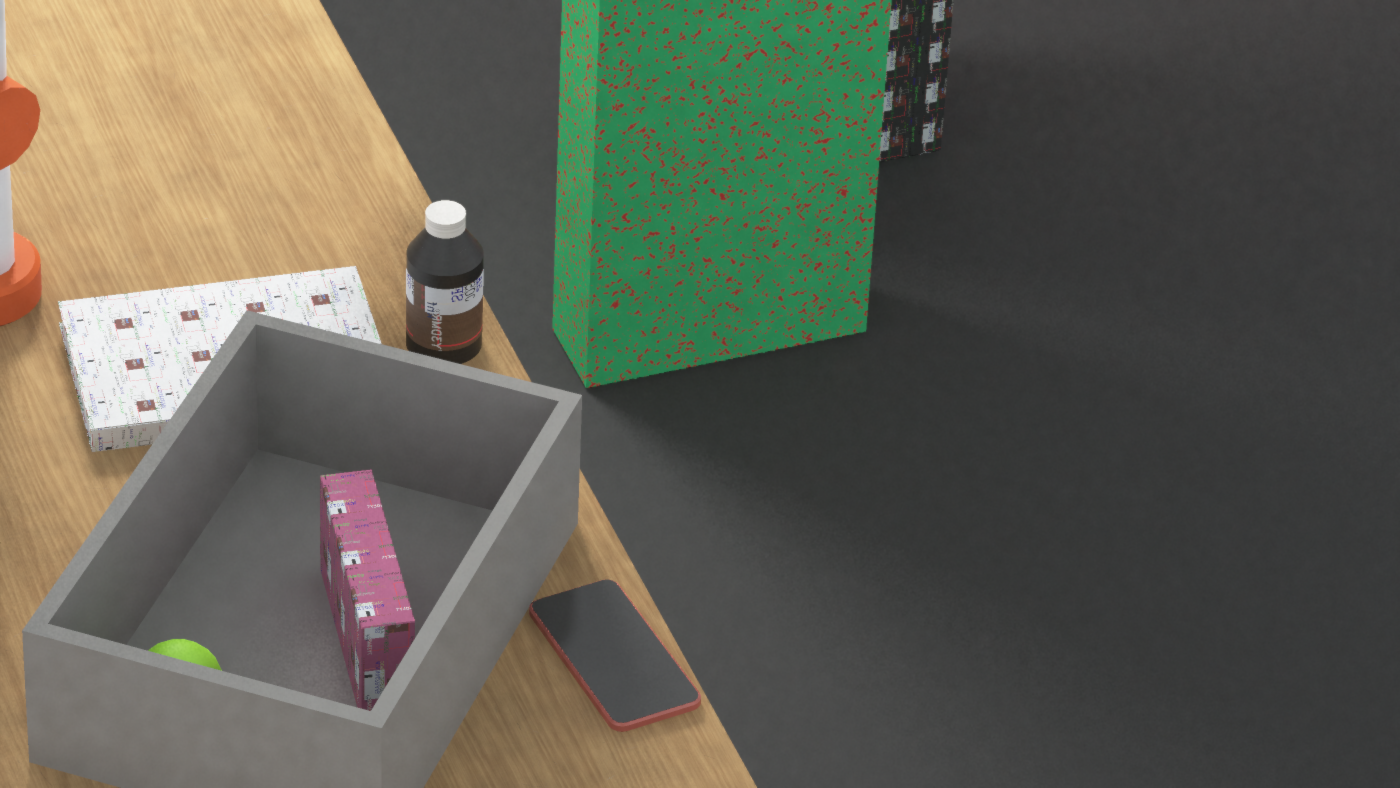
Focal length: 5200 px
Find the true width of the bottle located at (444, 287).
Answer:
About 6 cm.
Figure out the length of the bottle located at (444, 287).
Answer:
About 13 cm.
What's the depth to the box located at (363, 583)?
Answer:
About 359 cm.
